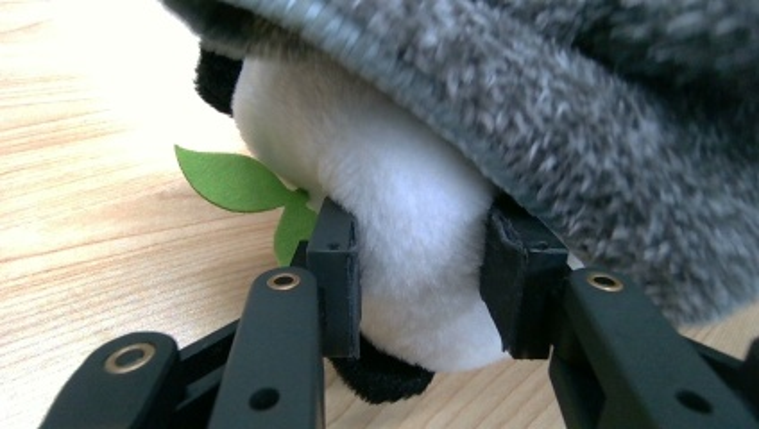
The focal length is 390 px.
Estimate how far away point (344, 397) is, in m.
0.137
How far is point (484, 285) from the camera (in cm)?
9.4
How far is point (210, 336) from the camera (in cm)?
7.1
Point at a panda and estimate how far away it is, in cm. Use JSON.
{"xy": [416, 260], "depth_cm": 9.1}
